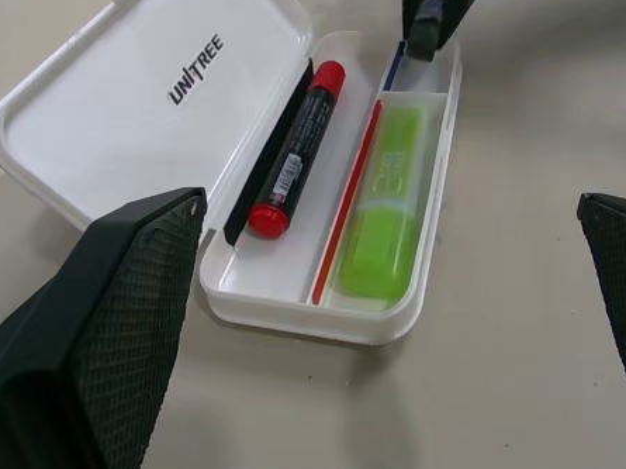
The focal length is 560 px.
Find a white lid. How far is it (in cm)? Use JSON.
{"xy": [93, 131], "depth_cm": 20.1}
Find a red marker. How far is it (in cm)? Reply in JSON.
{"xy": [270, 214], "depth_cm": 23.4}
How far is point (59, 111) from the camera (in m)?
0.192
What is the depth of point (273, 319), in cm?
20.8
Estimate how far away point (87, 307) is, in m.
0.062
